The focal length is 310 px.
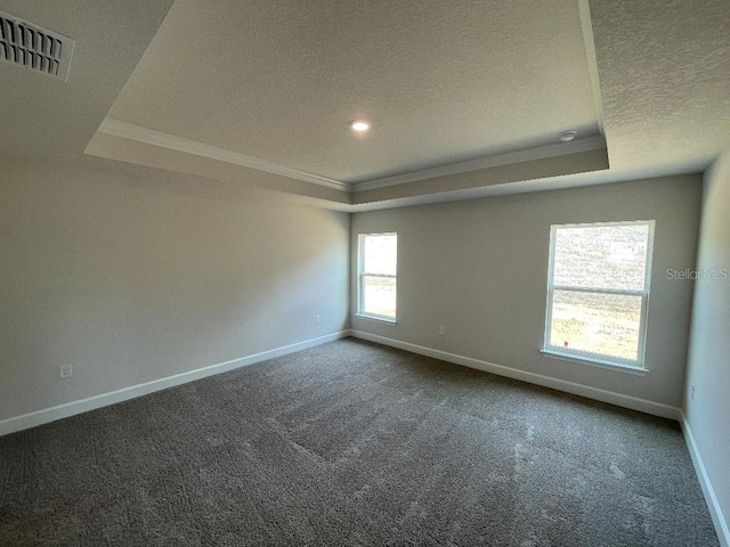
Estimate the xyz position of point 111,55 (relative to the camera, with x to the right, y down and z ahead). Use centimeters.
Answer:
(-108, -93, 130)

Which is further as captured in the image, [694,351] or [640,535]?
[694,351]

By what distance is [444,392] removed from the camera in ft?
11.0

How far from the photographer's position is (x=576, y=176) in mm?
2848

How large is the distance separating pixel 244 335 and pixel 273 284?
79 cm

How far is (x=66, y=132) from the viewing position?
204 cm

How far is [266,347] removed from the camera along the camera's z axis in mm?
4328

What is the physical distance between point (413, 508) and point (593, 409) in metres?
2.30

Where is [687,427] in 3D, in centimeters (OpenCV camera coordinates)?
(267, 128, 253)

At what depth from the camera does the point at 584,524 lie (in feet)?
5.67

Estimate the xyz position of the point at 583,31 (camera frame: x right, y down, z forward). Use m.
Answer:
(0.96, -1.06, 1.34)

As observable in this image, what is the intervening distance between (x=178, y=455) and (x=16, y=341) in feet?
5.68

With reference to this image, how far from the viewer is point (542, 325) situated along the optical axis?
11.7 feet

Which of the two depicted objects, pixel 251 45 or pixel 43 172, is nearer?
pixel 251 45

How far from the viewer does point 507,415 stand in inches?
114

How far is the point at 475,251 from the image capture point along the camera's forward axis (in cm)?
403

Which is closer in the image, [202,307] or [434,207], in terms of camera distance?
[202,307]

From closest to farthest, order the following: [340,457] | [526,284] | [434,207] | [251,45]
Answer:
[251,45] < [340,457] < [526,284] < [434,207]

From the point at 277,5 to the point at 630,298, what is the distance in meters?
3.76

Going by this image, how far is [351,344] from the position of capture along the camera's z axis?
200 inches

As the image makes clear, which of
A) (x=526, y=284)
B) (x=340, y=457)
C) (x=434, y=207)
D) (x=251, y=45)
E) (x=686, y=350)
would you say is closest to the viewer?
(x=251, y=45)

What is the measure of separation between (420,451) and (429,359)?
2147 mm

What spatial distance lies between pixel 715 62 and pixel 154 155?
3565 millimetres
